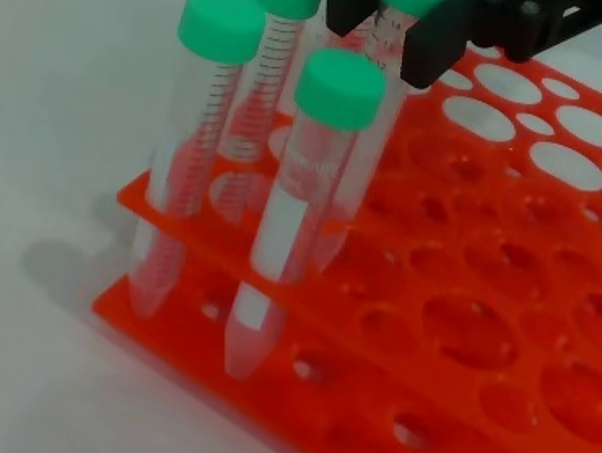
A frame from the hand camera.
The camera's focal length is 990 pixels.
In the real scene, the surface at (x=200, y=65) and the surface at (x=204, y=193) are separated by 4.7 centimeters, point to point.
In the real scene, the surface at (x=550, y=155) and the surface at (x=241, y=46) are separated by 22.2 centimeters, point to point.
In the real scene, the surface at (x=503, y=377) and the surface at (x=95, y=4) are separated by 26.8 centimeters, point to point.
